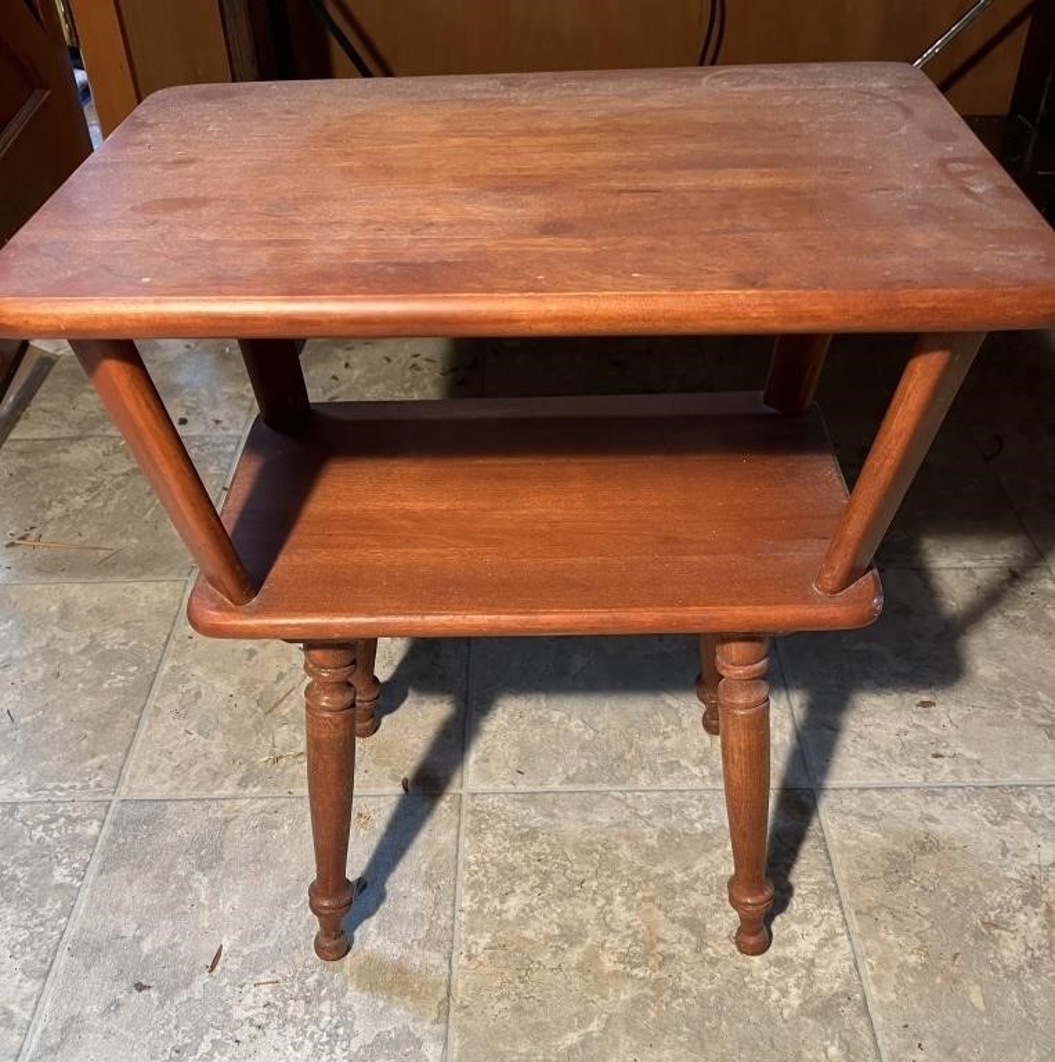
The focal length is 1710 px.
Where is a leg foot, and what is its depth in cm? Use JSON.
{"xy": [745, 781], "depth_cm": 121.9}
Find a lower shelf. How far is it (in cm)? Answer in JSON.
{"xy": [538, 520], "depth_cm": 118.9}
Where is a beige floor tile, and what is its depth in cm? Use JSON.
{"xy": [639, 939], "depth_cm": 131.4}
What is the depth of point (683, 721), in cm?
149.0
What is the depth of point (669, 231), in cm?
103.0
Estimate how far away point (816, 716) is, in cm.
149.2
